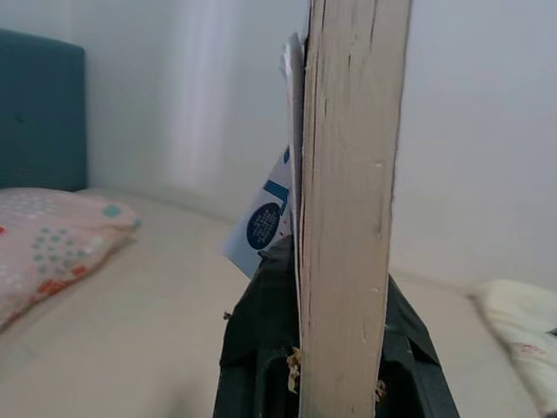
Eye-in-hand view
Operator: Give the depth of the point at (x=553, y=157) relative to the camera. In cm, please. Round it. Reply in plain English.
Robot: Measured from the camera, the point at (x=553, y=157) is 81 cm away.
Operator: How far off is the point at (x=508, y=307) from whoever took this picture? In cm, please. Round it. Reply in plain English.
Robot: The point at (x=508, y=307) appears at a camera distance of 81 cm.
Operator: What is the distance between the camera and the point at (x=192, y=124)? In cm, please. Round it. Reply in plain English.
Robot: Looking through the camera, the point at (x=192, y=124) is about 103 cm away.
